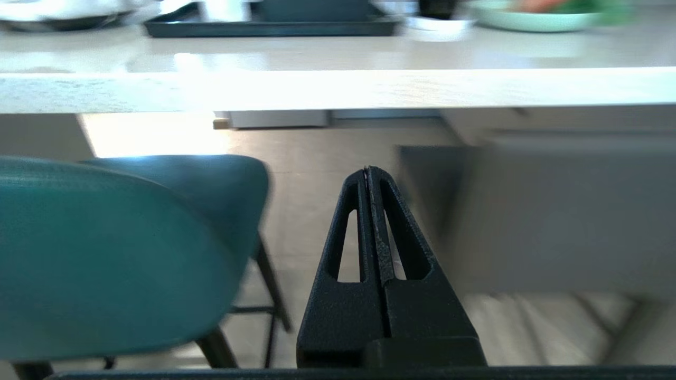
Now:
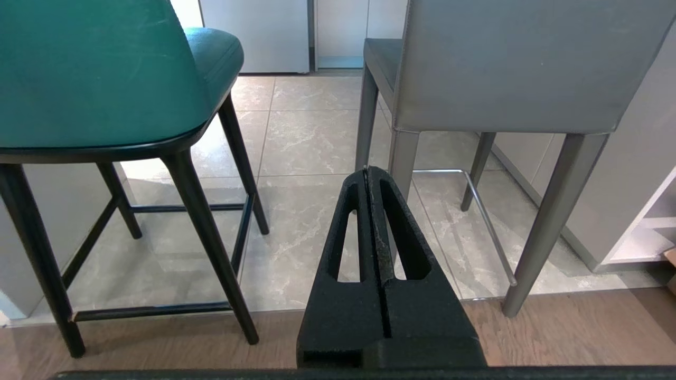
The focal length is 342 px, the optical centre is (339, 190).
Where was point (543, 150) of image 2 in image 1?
hidden
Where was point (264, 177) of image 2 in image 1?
[285, 256]
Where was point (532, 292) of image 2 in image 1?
out of view
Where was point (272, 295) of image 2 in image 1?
out of view
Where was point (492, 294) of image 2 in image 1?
out of view
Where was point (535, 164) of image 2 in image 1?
hidden
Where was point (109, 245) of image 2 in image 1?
hidden
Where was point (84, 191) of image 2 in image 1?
hidden
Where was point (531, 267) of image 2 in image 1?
out of view
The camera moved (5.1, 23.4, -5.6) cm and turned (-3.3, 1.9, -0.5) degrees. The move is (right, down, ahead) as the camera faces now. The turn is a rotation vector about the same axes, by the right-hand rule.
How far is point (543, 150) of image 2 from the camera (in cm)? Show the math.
In image 1: hidden, so can't triangulate
Estimated depth ≈ 115.0 cm
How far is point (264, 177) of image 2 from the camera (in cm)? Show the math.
In image 1: (285, 256)
Lens distortion: small
With the camera's turn undone = (285, 256) rotated by (3.3, -1.9, 0.5) degrees = (273, 236)
Shift in y = 236 − 177 = 59 px
Pixels from centre = 236 − 190 = 46 px
Depth = (focal length × move down − pixels from centre × move ahead) / shift = (342 × 23.4 − 46 × (-5.6)) / 59 = (8002.8 − (-257.6)) / 59 = 8260.4 / 59 = 140.0 cm
